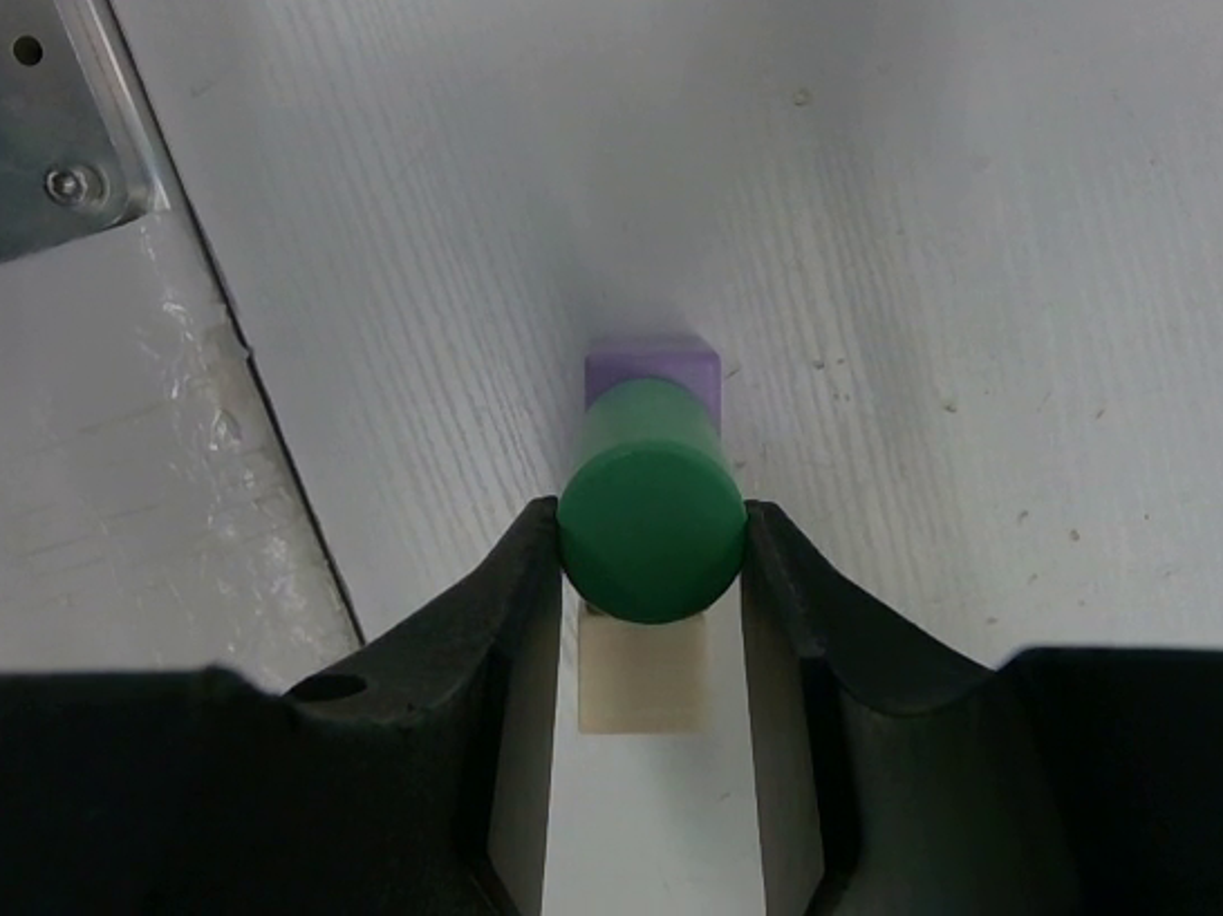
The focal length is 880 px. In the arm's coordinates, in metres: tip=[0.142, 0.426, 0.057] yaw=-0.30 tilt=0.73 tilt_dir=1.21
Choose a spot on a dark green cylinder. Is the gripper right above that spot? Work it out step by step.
Dark green cylinder: pixel (650, 513)
Where the gripper would land: (659, 498)
Offset right in the picture ~ -0.002 m
Offset up in the picture ~ 0.004 m
Picture right, in the arm's axes = (cos(yaw), sin(yaw)) = (cos(-0.30), sin(-0.30)) = (0.955, -0.296)
Picture up, in the arm's axes = (-sin(yaw), cos(yaw)) = (0.296, 0.955)
Move = offset right * picture right + offset up * picture up = -0.002 * (0.955, -0.296) + 0.004 * (0.296, 0.955) = (-0.001, 0.004) m
Target = tip + move = (0.142, 0.426) + (-0.001, 0.004) = (0.141, 0.430) m
Distance to move = sqrt((-0.001)**2 + 0.004**2) = 0.004 m
Lined up (within 0.02 m)? 0.004 < 0.02, so yes
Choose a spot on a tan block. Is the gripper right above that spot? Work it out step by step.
Tan block: pixel (650, 675)
Where the gripper would land: (659, 498)
Offset right in the picture ~ 0.000 m
Offset up in the picture ~ -0.054 m
Picture right, in the arm's axes = (cos(yaw), sin(yaw)) = (cos(-0.30), sin(-0.30)) = (0.955, -0.296)
Picture up, in the arm's axes = (-sin(yaw), cos(yaw)) = (0.296, 0.955)
Move = offset right * picture right + offset up * picture up = 0.000 * (0.955, -0.296) + (-0.054) * (0.296, 0.955) = (-0.016, -0.052) m
Target = tip + move = (0.142, 0.426) + (-0.016, -0.052) = (0.126, 0.374) m
Distance to move = sqrt((-0.016)**2 + (-0.052)**2) = 0.054 m
Lined up (within 0.02 m)? 0.054 >= 0.02, so no
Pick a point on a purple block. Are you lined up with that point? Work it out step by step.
Purple block: pixel (652, 366)
Where the gripper would land: (659, 498)
Offset right in the picture ~ 0.001 m
Offset up in the picture ~ 0.017 m
Picture right, in the arm's axes = (cos(yaw), sin(yaw)) = (cos(-0.30), sin(-0.30)) = (0.955, -0.296)
Picture up, in the arm's axes = (-sin(yaw), cos(yaw)) = (0.296, 0.955)
Move = offset right * picture right + offset up * picture up = 0.001 * (0.955, -0.296) + 0.017 * (0.296, 0.955) = (0.006, 0.016) m
Target = tip + move = (0.142, 0.426) + (0.006, 0.016) = (0.148, 0.442) m
Distance to move = sqrt(0.006**2 + 0.016**2) = 0.017 m
Lined up (within 0.02 m)? 0.017 < 0.02, so yes
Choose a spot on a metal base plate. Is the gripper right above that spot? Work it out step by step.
Metal base plate: pixel (12, 88)
Where the gripper would land: (659, 498)
Offset right in the picture ~ -0.137 m
Offset up in the picture ~ 0.078 m
Picture right, in the arm's axes = (cos(yaw), sin(yaw)) = (cos(-0.30), sin(-0.30)) = (0.955, -0.296)
Picture up, in the arm's axes = (-sin(yaw), cos(yaw)) = (0.296, 0.955)
Move = offset right * picture right + offset up * picture up = -0.137 * (0.955, -0.296) + 0.078 * (0.296, 0.955) = (-0.108, 0.115) m
Target = tip + move = (0.142, 0.426) + (-0.108, 0.115) = (0.034, 0.541) m
Distance to move = sqrt((-0.108)**2 + 0.115**2) = 0.158 m
Lined up (within 0.02 m)? 0.158 >= 0.02, so no
